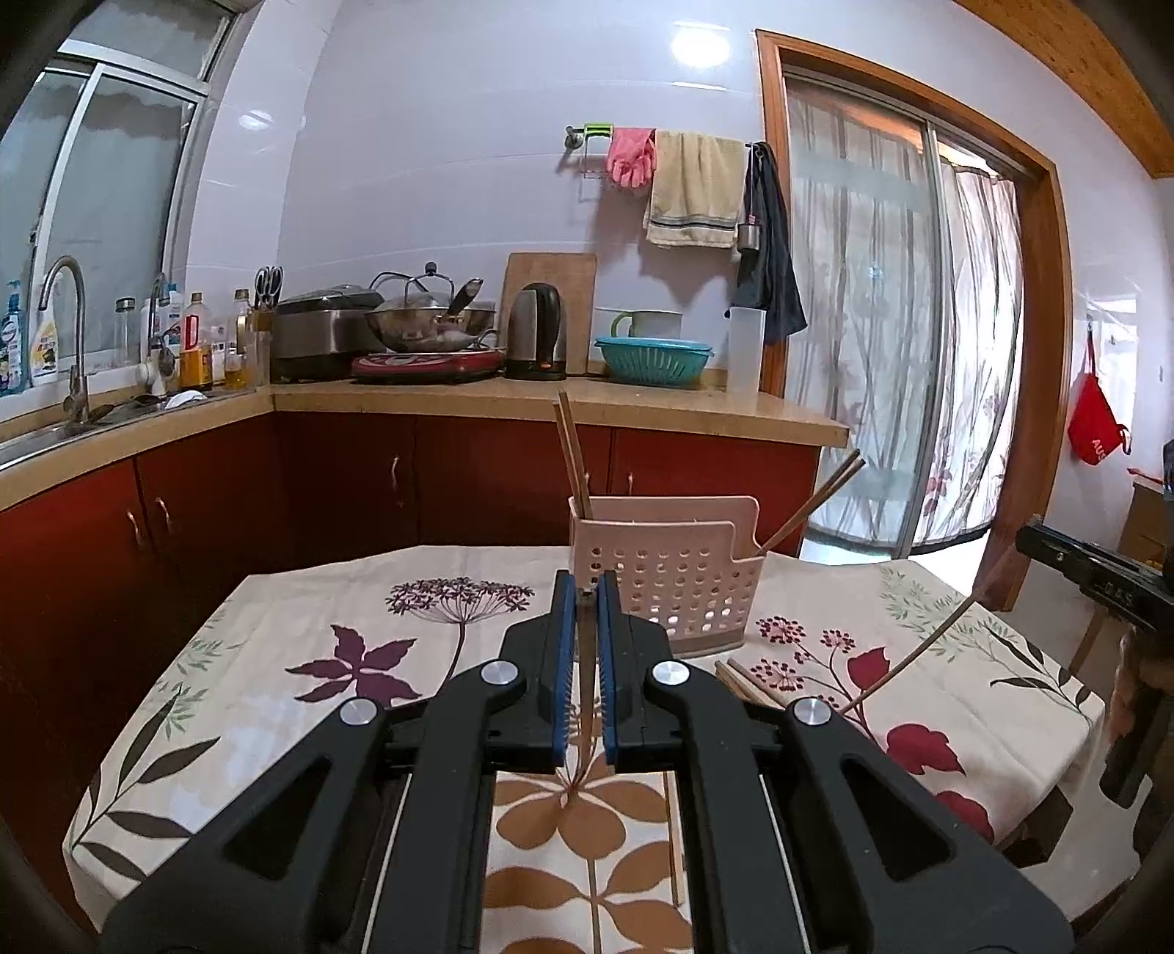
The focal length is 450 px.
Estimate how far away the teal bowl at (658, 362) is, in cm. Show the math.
True size ≈ 23.7 cm
Opposite edges: (604, 359), (705, 365)
Apparent size = √((705 − 604)² + (365 − 359)²) = 101 px
Depth = focal length × true size ÷ apparent size = 450 × 23.7 ÷ 101 = 105.6 cm
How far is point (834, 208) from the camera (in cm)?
124.6
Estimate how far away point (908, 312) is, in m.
1.289
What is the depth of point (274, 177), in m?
1.094
